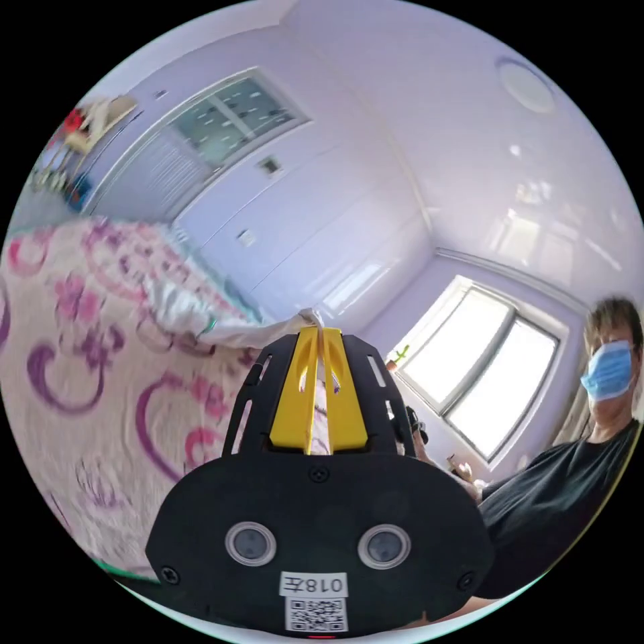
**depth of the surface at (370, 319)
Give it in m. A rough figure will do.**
Approx. 2.70 meters.

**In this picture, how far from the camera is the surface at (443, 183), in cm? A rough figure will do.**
Approx. 159 centimeters.

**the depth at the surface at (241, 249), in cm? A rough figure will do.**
Approx. 156 centimeters.

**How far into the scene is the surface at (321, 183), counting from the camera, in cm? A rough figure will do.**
Approx. 155 centimeters.

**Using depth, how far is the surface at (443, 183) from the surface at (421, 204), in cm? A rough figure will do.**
Approx. 51 centimeters.

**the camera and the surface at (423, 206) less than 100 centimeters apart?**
No.

